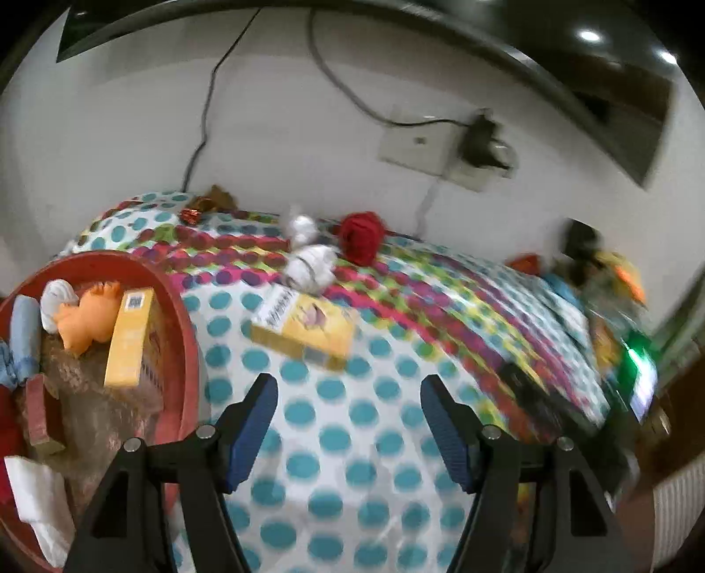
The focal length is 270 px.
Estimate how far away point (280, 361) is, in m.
0.227
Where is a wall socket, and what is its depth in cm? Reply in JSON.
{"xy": [423, 150], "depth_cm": 32.3}
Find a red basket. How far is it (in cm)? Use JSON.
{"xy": [185, 335], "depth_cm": 17.6}
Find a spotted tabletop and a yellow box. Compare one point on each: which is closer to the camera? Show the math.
Spotted tabletop: at (353, 441), depth ≈ 19.2 cm
Yellow box: at (304, 331), depth ≈ 22.0 cm
Depths: 19.2 < 22.0
Closer: spotted tabletop
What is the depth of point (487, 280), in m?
0.406
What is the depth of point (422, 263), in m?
0.387
